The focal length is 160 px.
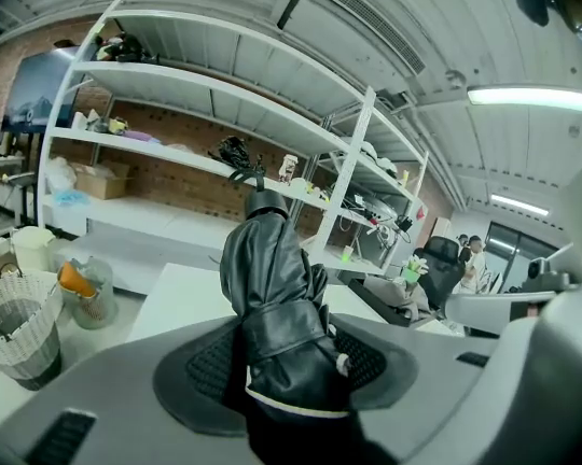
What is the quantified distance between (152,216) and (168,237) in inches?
11.26

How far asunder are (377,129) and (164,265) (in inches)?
82.21

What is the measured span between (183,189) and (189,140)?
0.425 meters

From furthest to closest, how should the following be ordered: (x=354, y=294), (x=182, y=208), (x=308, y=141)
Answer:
(x=182, y=208)
(x=308, y=141)
(x=354, y=294)

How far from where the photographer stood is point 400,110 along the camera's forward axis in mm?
1470

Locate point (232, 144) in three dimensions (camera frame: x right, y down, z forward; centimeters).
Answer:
(-32.6, -49.8, 82.2)

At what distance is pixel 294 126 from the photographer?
0.943 metres

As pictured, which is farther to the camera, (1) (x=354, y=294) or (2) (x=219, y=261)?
(2) (x=219, y=261)

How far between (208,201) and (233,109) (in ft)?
2.572

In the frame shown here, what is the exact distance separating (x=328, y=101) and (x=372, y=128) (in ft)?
1.467

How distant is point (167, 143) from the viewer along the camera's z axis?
1.047m

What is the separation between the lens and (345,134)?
5.106ft

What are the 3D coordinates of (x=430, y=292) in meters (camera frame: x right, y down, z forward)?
(1.233, 0.518, 1.146)

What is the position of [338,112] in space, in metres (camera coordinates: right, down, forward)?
(0.441, -1.083, 1.257)

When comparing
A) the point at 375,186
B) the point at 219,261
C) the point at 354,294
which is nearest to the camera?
the point at 354,294

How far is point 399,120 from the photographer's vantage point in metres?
1.620

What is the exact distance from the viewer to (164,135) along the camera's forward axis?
1013 millimetres

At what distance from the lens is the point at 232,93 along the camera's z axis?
64.6cm

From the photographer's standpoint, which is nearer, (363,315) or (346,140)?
(363,315)

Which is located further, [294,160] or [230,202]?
[230,202]

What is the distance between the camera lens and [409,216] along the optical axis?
4.840 feet

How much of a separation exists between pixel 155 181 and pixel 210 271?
1.347 meters

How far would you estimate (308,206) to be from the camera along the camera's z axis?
173.0 cm
